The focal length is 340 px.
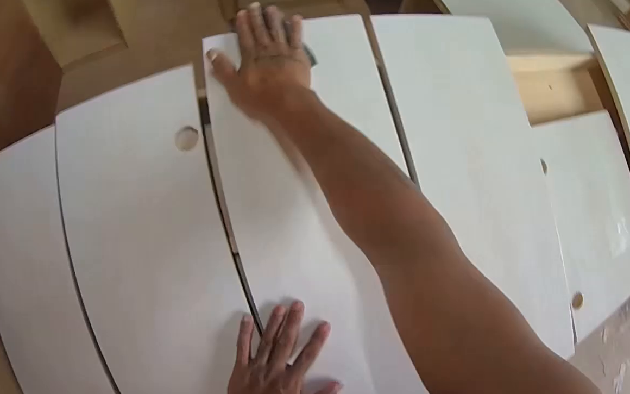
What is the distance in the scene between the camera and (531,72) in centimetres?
56.0

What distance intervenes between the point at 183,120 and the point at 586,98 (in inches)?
42.42

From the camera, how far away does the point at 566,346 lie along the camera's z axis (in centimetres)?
43.4

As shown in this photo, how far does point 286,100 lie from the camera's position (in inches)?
14.38

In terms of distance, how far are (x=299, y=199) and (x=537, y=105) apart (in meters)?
0.557

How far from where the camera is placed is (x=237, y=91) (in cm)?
39.7

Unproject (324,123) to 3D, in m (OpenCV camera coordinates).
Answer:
(0.008, -0.074, 0.333)

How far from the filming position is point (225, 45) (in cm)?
44.3

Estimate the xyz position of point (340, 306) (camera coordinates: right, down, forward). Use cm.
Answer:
(2.9, 13.9, 40.7)

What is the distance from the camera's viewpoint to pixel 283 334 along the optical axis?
0.379 m

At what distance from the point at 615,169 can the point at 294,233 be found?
694 millimetres

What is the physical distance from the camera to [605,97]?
563 mm

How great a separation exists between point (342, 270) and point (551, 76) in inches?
24.21

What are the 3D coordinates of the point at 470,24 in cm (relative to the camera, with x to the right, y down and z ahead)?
(26.0, -30.5, 48.1)

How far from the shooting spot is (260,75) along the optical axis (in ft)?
1.272

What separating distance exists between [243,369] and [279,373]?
0.145 feet

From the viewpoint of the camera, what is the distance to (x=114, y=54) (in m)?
1.658
